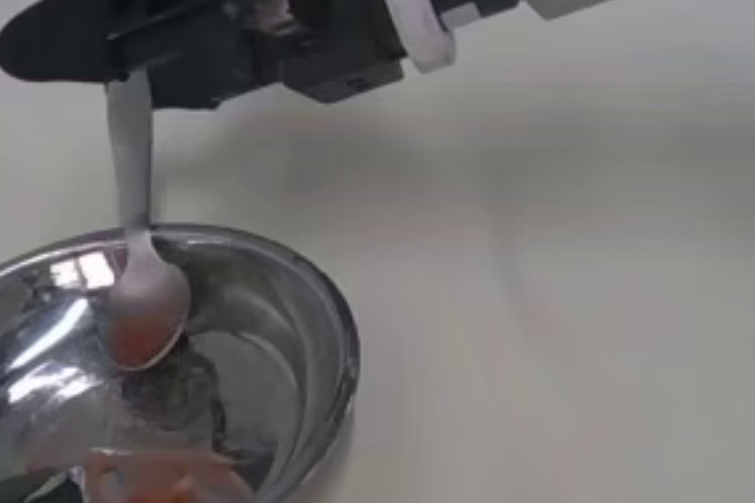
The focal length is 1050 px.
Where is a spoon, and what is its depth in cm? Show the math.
Pixel: (149, 305)
Endpoints: (146, 366), (149, 86)
Span in the image = sqrt((149 - 146)**2 + (366 - 86)**2) = 280 px
True span ~ 8.3 cm
Distance from the camera = focal length * true span / span in the image = 1050 * 8.3 / 280 = 31.1 cm
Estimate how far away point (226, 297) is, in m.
0.305
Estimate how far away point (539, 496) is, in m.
0.270
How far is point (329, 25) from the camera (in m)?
0.284
